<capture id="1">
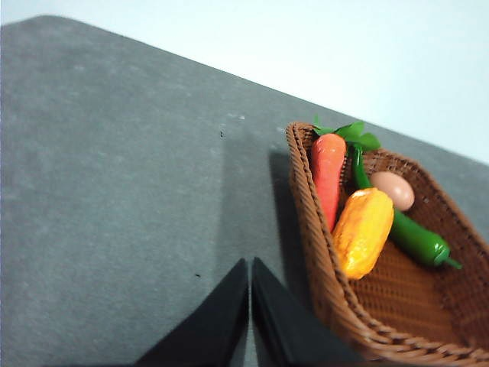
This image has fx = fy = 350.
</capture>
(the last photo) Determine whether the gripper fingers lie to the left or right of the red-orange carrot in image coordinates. left
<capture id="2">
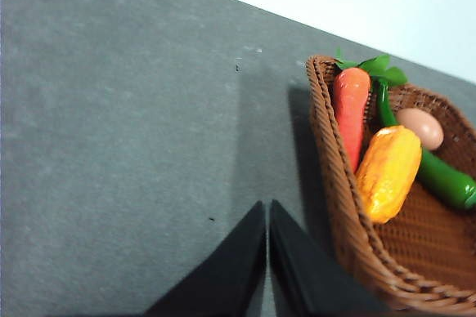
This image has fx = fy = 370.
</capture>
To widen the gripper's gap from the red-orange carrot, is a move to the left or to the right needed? left
